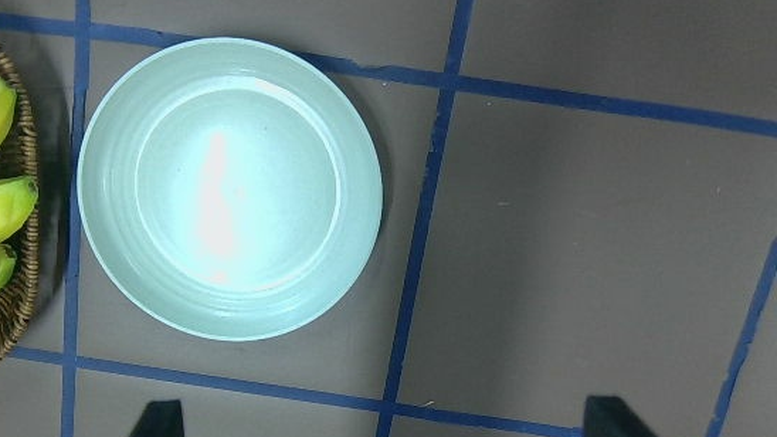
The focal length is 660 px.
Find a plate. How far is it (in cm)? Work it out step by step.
Position in the image: (230, 186)
Edges: (120, 79), (338, 298)
Apparent size = sqrt((338 - 120)^2 + (298 - 79)^2) = 309 px
True size ≈ 19.6 cm
Distance = focal length * true size / apparent size = 660 * 19.6 / 309 = 41.9 cm
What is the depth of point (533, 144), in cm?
43.5
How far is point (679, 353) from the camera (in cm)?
47.1
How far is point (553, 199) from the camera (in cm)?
44.4
